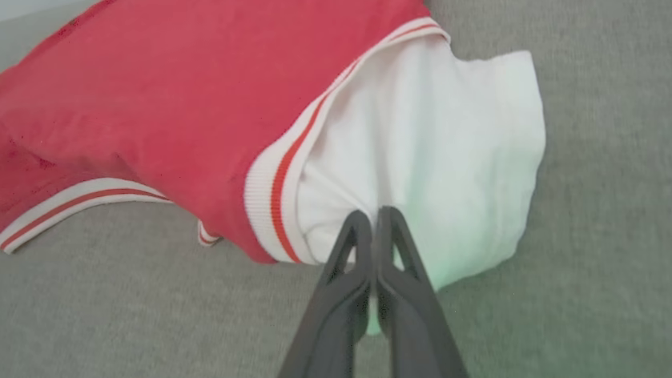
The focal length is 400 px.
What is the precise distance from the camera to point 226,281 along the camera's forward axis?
0.206 meters

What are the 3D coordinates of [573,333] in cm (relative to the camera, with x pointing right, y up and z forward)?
(9.2, -5.6, 15.1)

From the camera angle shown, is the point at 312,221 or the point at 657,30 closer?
the point at 312,221

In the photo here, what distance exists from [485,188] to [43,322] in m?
0.248

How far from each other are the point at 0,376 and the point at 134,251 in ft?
0.324

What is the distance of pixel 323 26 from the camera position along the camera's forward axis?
9.34 inches

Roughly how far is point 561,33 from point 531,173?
0.111 m

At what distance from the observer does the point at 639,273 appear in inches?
5.96

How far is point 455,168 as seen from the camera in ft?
0.481

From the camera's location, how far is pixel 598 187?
6.68 inches

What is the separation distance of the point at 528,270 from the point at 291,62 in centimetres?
16.4

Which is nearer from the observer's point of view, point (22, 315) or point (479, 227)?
point (479, 227)

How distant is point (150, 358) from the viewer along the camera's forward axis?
8.01 inches

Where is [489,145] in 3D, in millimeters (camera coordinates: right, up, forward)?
(61, 17, 152)

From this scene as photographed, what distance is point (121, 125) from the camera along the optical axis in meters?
0.208

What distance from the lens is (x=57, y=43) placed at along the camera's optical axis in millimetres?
350

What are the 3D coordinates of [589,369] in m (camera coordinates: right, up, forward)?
(0.094, -0.067, 0.145)

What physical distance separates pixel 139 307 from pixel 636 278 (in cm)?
23.1

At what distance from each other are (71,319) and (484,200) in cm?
22.6

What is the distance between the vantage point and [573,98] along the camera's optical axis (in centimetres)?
19.2

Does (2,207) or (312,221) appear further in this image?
(2,207)
